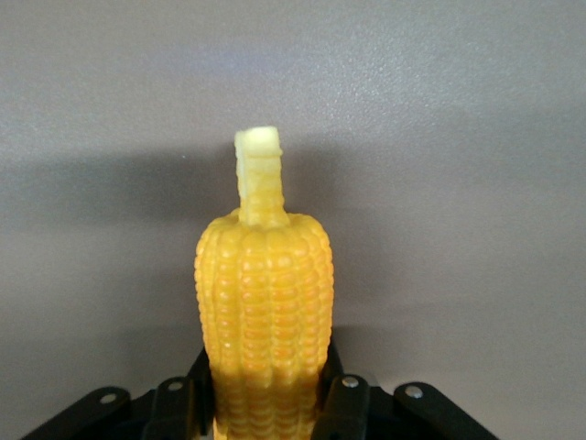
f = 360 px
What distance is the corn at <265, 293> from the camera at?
11.2cm
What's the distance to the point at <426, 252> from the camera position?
15.0cm
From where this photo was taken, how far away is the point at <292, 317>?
11.5cm
